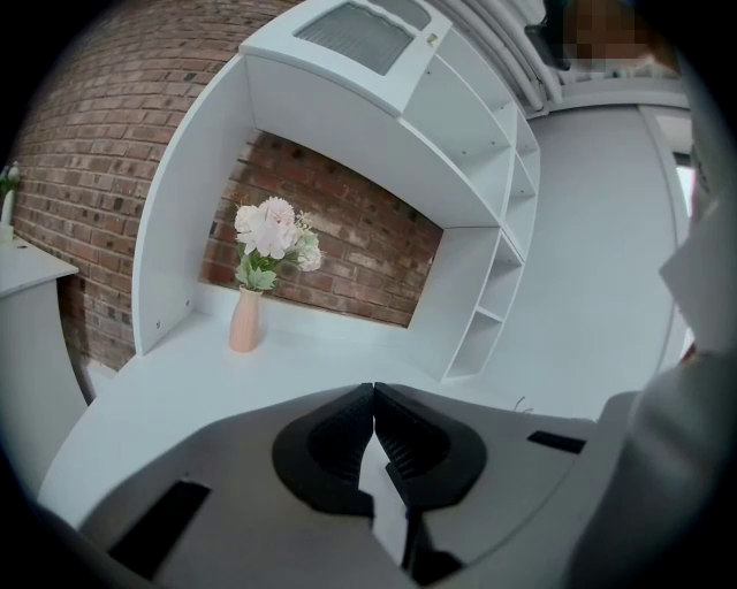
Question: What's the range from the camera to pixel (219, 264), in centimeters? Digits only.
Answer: 40.5

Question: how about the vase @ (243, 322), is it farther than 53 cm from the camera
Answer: no

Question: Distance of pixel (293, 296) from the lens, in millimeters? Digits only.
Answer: 528

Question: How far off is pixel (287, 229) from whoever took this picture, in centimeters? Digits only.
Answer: 23.1

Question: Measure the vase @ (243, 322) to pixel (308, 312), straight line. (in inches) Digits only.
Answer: 8.1

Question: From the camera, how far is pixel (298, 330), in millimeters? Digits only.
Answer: 482

